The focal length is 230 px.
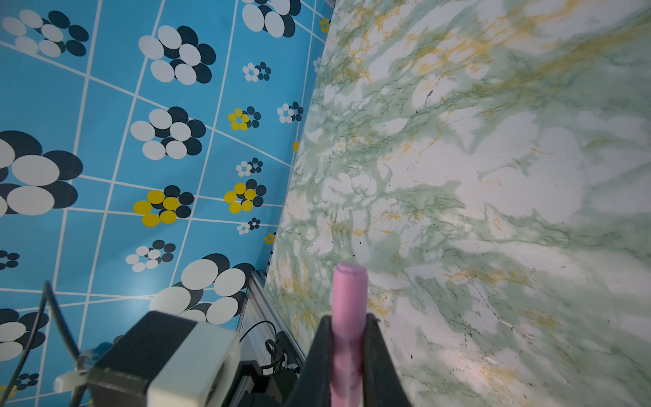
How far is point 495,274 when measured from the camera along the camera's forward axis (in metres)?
0.221

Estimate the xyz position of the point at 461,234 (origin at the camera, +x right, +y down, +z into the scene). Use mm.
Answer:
(128, 38, 250)

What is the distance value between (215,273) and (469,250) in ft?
1.952

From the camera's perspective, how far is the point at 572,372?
0.575 ft

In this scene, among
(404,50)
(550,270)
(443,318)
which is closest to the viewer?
(550,270)

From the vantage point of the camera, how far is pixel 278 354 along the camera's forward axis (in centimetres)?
45.1

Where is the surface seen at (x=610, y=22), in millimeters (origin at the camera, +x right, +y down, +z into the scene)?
(221, -138, 188)

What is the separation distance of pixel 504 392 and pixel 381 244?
0.182 meters

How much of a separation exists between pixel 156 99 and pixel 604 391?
68.4cm

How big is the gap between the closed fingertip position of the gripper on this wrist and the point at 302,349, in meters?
0.407

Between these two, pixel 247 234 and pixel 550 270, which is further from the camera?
pixel 247 234

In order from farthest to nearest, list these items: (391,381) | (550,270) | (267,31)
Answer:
(267,31) → (550,270) → (391,381)

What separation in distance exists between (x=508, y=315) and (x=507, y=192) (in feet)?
0.357

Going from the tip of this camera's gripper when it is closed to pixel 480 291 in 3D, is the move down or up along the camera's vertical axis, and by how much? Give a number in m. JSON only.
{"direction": "down", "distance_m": 0.038}

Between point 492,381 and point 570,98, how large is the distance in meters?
0.251

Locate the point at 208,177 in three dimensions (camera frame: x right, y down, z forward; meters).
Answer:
(-0.313, -0.043, 0.520)

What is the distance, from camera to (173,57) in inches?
17.05

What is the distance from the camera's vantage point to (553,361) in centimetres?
18.3

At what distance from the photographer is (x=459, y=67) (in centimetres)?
28.0

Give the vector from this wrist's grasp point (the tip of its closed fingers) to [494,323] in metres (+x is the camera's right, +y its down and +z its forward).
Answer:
(0.143, 0.061, 0.121)

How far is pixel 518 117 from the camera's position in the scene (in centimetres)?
22.7

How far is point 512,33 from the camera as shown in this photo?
242mm

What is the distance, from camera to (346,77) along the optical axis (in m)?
0.449

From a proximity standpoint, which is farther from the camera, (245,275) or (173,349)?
(245,275)

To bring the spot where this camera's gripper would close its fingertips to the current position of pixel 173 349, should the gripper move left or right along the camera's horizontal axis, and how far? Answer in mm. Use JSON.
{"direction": "left", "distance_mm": 72}

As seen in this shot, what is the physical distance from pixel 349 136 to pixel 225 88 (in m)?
0.308

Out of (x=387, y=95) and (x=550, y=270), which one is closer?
(x=550, y=270)
